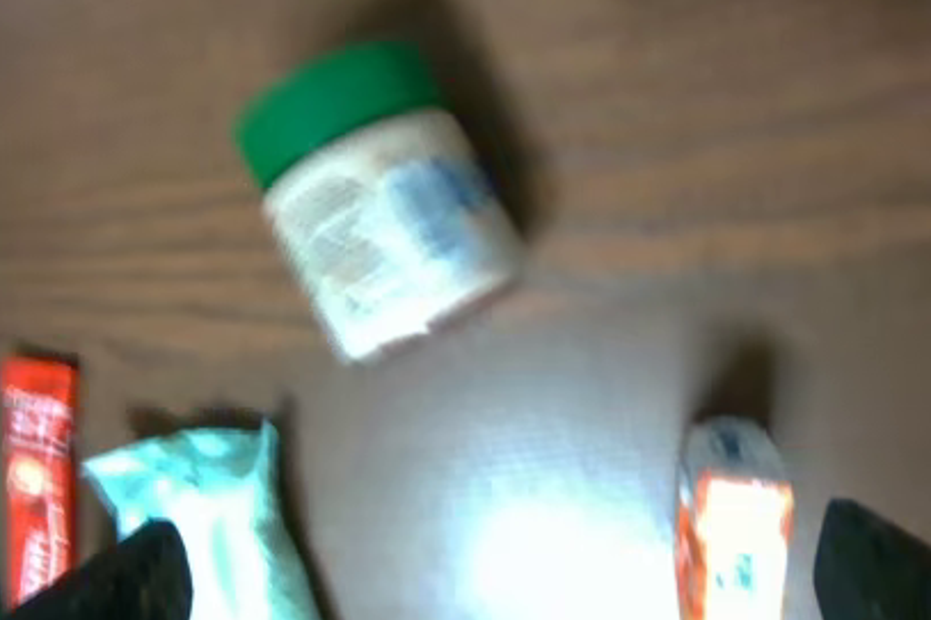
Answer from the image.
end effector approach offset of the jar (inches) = 5.0
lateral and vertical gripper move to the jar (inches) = left: 1.1 / up: 0.2
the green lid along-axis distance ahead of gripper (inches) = 5.8
